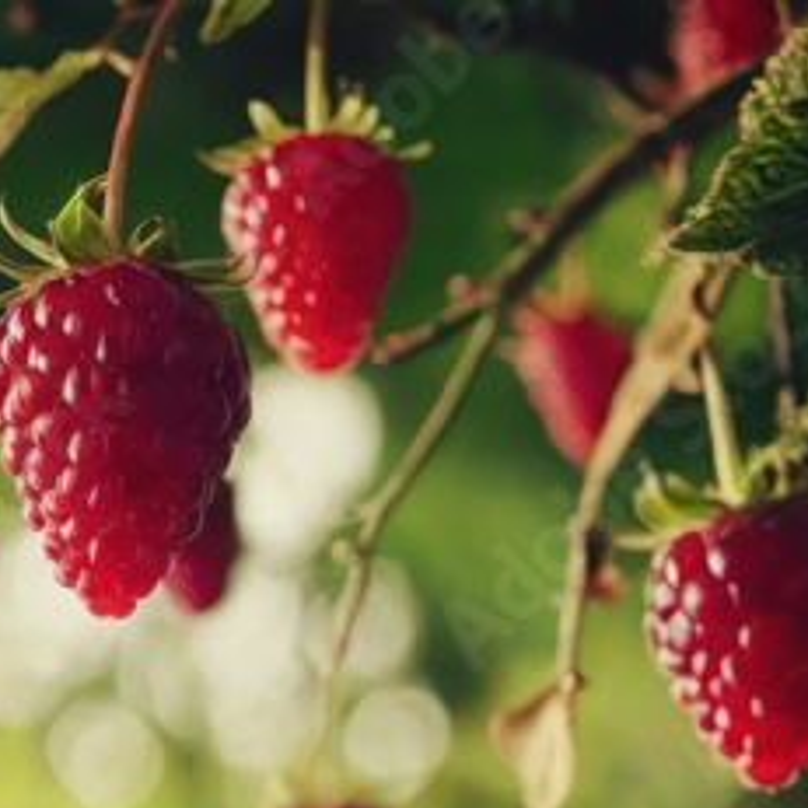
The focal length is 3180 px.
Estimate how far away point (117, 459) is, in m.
0.208
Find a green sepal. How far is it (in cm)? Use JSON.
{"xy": [85, 250], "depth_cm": 21.6}
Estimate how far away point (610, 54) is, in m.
0.285
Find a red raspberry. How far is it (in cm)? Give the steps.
Location: (113, 421)
Edges: (113, 264), (113, 617)
Apparent size = 617 - 264 = 353 px
True size ≈ 2.3 cm
Distance from the camera = focal length × true size / apparent size = 3180 × 2.3 / 353 = 20.7 cm
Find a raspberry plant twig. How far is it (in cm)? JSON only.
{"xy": [592, 540], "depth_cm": 24.2}
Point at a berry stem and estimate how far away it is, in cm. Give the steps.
Location: (390, 505)
Edges: (323, 732), (494, 309)
Apparent size = √((494 - 323)² + (732 - 309)²) = 456 px
True size ≈ 3.5 cm
Distance from the camera = focal length × true size / apparent size = 3180 × 3.5 / 456 = 24.4 cm
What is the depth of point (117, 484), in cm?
20.7
